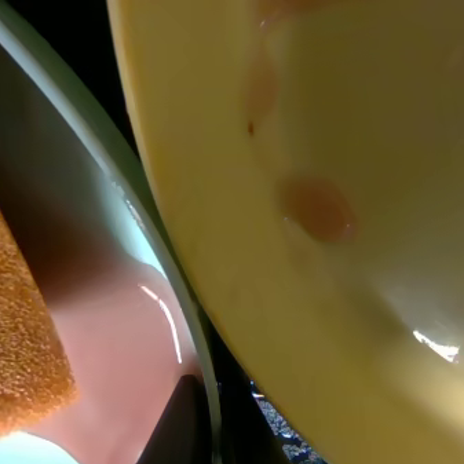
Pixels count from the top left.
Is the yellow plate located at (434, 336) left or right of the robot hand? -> I'd say right.
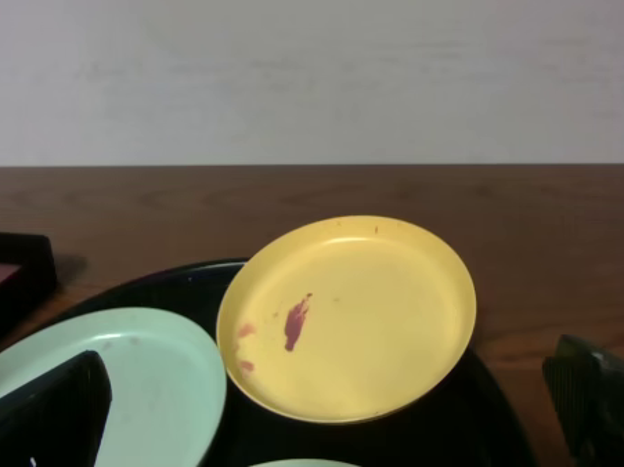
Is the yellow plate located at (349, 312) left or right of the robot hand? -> I'd say right.
